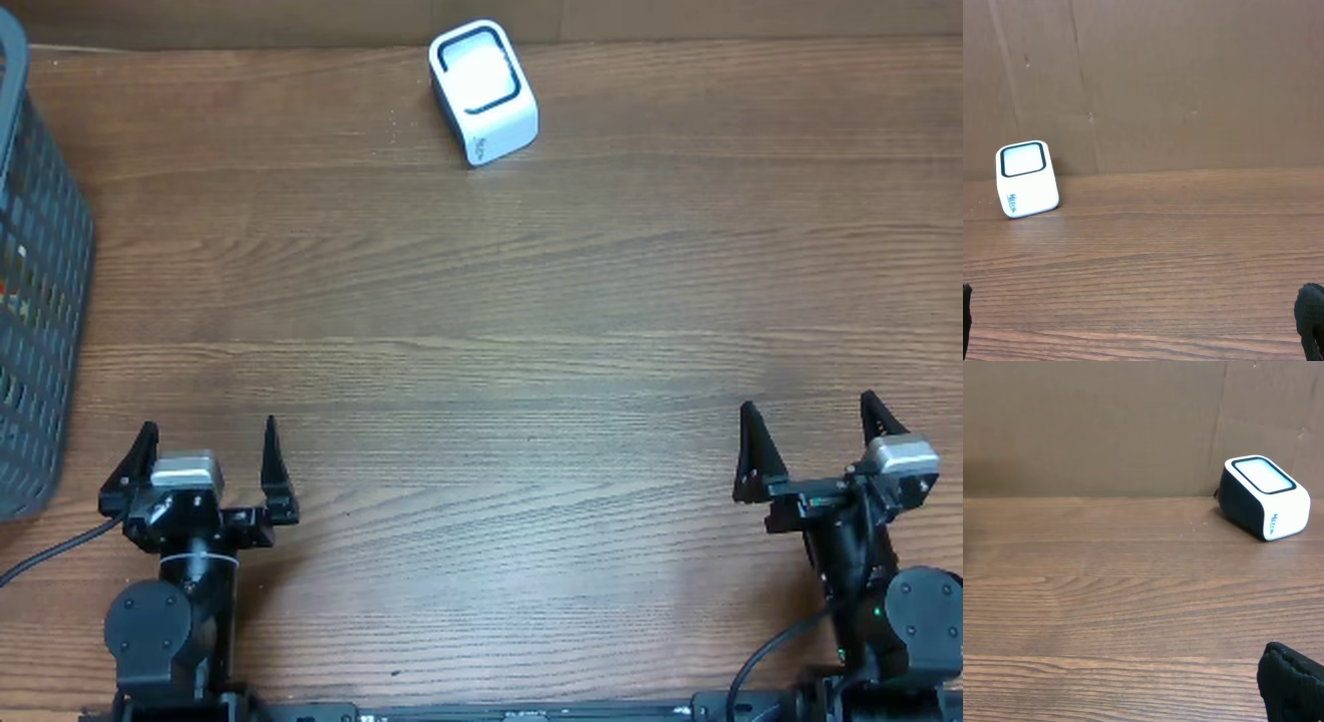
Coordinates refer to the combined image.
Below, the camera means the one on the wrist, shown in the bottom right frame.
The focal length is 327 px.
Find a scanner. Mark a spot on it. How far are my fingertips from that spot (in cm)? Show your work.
Where the fingertips would meet: pixel (1093, 657), depth ~ 9.5 cm
Scanner: pixel (1265, 512), depth ~ 44.2 cm
Ahead = object depth - fingertip depth = 44.2 - 9.5 = 34.7 cm
Right of the fingertips ~ 23.1 cm
Down from the fingertips ~ -7.5 cm
Straight-line distance = sqrt(ahead**2 + right**2 + down**2) = sqrt(34.7**2 + 23.1**2 + (-7.5)**2) = 42.4 cm
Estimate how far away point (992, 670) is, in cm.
29.0
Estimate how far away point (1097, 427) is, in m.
0.569
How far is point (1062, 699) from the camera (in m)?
0.265
